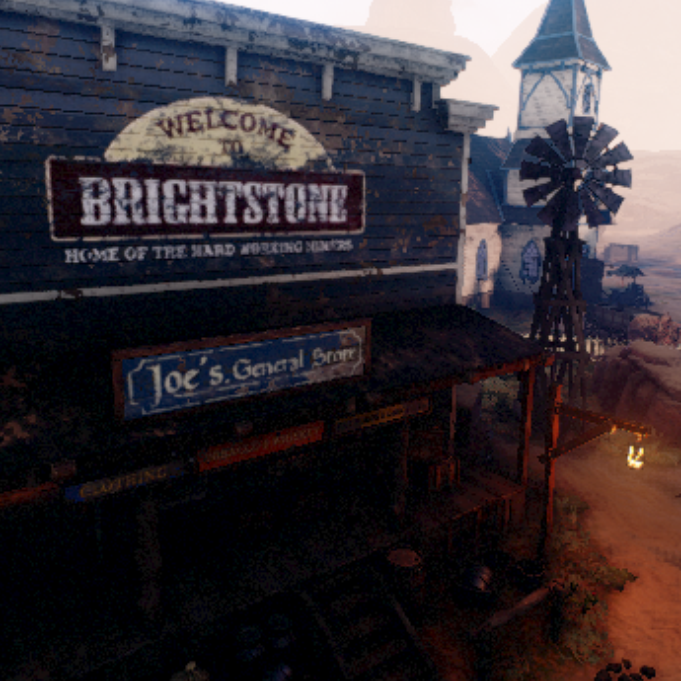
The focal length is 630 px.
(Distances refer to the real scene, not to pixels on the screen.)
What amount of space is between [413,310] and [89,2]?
23.4 feet

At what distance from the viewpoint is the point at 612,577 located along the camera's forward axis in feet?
35.3

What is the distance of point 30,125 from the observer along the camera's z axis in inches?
308

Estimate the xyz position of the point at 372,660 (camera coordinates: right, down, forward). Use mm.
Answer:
(441, 4234, 8649)

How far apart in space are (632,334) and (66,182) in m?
22.9

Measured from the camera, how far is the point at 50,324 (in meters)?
8.44

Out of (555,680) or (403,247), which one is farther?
(403,247)

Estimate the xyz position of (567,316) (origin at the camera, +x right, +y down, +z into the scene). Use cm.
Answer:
(636, -71, 1730)

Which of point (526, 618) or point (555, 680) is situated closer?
point (555, 680)

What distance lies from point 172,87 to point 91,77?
3.46 ft

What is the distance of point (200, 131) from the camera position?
9.03m

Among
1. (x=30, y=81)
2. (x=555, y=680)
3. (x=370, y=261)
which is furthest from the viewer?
(x=370, y=261)

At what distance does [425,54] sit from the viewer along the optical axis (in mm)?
10651

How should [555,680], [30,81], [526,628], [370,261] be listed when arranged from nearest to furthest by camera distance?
[30,81]
[555,680]
[526,628]
[370,261]

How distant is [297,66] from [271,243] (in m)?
2.78

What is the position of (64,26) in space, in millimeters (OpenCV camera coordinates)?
(-3397, -3898, 7805)

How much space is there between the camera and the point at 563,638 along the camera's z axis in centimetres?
945

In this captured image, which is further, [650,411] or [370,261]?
[650,411]

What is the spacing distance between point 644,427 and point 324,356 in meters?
5.04

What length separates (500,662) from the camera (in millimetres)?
9053

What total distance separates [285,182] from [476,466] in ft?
22.7

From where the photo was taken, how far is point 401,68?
1056cm

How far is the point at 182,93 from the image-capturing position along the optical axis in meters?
8.78
